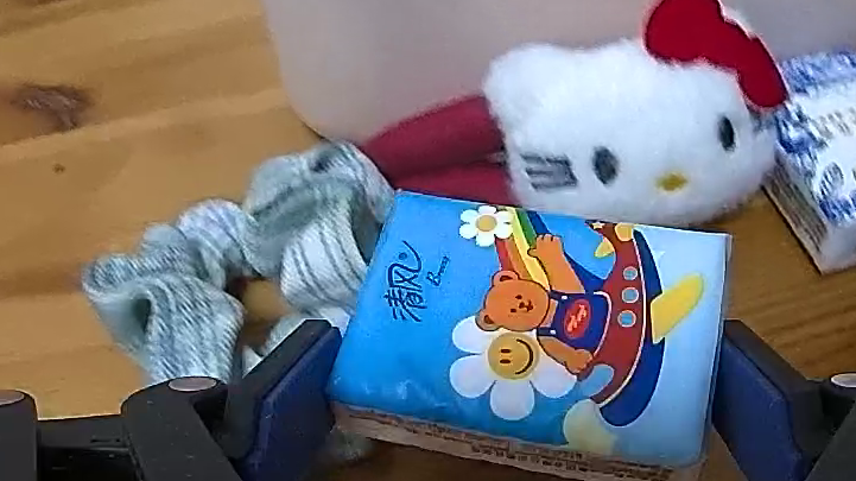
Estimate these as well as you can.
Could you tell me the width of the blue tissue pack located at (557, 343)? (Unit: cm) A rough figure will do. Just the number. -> 6
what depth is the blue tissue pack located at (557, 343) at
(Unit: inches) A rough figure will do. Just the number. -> 5
